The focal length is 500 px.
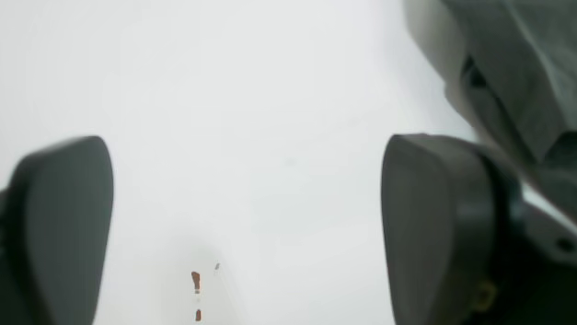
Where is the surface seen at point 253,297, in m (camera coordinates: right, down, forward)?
(-0.016, 0.060, 0.219)

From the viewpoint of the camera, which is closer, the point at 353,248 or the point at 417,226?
the point at 417,226

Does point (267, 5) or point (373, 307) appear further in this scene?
point (267, 5)

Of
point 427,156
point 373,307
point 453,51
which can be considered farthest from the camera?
point 453,51

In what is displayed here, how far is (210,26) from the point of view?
321 millimetres

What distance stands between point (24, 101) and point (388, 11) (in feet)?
0.746

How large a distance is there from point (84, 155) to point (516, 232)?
7.7cm

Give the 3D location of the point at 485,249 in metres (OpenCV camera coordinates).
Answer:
(0.030, 0.013, 0.077)

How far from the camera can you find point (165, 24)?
1.065ft

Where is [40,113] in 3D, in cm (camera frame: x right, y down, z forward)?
(-14.6, -2.8, 28.8)

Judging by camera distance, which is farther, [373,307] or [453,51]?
[453,51]

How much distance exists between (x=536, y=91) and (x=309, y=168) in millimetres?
108

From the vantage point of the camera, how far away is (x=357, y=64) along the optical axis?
0.295 metres

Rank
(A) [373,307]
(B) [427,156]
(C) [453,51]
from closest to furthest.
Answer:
(B) [427,156] → (A) [373,307] → (C) [453,51]

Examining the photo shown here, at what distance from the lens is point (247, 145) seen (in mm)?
267

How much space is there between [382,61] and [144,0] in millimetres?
165

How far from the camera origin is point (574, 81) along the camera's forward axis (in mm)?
224

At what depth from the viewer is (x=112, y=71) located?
0.304 meters

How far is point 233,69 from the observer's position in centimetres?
29.9

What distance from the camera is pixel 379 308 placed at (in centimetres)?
21.4

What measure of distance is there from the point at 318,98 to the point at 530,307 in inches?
8.45

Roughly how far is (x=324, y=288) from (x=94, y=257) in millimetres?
137

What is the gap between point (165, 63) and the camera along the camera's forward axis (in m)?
0.305
